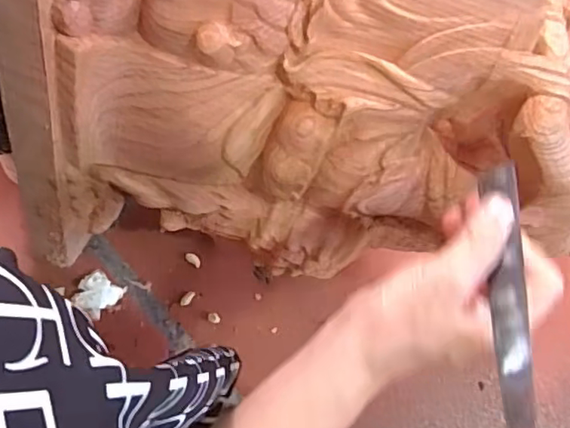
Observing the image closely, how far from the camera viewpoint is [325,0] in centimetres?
31.0

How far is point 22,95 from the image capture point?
1.097ft

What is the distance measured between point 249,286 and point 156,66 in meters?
0.304

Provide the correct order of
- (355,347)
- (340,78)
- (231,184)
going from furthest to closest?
(231,184) > (340,78) > (355,347)

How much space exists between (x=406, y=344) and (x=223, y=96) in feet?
0.569

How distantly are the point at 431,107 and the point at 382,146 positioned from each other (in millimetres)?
38

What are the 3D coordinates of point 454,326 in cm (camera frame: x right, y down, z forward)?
(8.3, 5.5, 28.4)

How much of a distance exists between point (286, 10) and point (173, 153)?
0.419 feet

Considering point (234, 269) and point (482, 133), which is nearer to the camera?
point (482, 133)

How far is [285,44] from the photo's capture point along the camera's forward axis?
319mm

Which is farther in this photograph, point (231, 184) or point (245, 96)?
point (231, 184)

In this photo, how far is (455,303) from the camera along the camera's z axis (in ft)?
0.929

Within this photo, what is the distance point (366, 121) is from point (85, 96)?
0.169 m

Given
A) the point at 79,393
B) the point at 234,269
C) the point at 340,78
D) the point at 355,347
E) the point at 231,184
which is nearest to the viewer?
the point at 79,393

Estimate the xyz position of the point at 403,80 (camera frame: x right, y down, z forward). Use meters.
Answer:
(0.068, -0.077, 0.329)

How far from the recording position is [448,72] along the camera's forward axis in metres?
0.325

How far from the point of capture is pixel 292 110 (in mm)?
347

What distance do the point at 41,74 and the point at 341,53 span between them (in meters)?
0.174

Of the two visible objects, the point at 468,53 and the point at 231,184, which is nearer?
the point at 468,53

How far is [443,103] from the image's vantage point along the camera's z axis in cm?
33.7

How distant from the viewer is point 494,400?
1.812 feet

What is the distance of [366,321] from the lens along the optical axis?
29.4 cm

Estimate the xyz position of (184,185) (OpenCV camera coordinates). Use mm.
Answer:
(-75, -22, 417)
